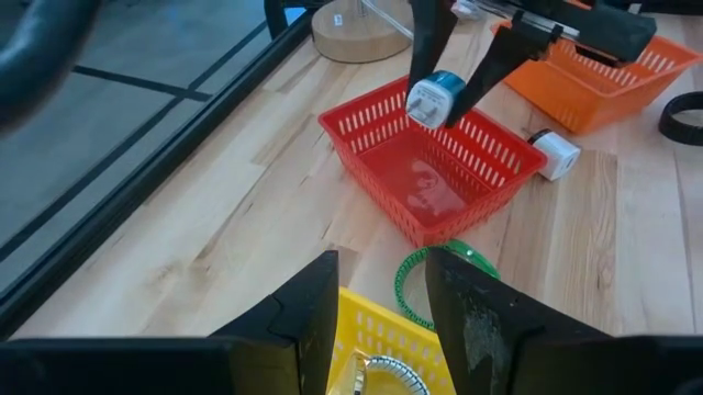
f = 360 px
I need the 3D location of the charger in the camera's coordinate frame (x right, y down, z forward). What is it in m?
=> [0.056, -0.070, 0.239]
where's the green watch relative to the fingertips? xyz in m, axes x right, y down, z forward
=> [0.033, 0.045, 0.153]
